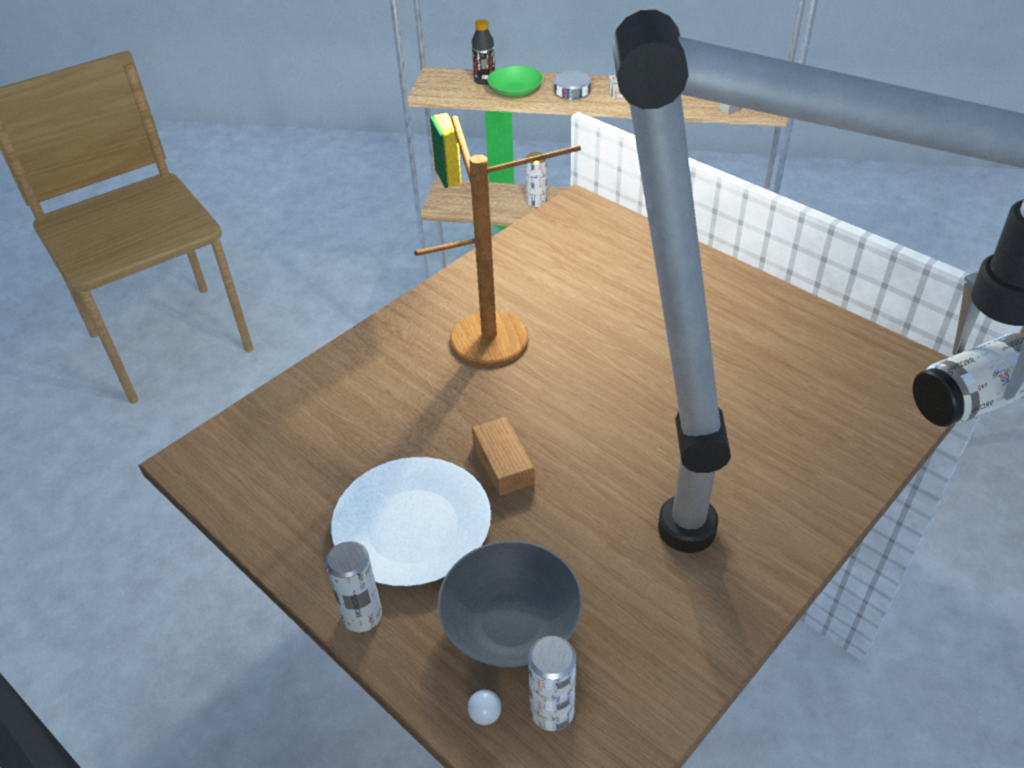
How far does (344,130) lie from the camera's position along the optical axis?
3951 millimetres

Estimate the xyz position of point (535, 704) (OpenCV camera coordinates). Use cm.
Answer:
(2.7, 36.9, 106.3)

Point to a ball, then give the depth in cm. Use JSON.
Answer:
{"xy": [484, 707], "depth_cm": 108.0}

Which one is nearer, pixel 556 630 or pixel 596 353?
pixel 556 630

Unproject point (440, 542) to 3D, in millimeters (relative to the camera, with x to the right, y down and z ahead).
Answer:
(-100, 222, 1291)

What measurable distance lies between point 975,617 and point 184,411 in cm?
222.0

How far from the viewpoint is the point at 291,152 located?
12.578ft

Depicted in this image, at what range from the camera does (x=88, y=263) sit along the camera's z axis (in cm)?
255.0

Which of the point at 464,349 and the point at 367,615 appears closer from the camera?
the point at 367,615

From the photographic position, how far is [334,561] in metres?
1.117

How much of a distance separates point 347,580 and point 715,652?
46.8cm

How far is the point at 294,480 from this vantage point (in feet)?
4.542

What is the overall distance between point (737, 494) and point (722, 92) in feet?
2.259

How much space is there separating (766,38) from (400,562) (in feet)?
9.259

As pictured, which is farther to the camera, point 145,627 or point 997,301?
point 145,627

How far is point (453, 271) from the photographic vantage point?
68.39 inches

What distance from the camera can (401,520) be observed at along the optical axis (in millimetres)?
1320

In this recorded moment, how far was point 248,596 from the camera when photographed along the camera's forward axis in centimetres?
230.6
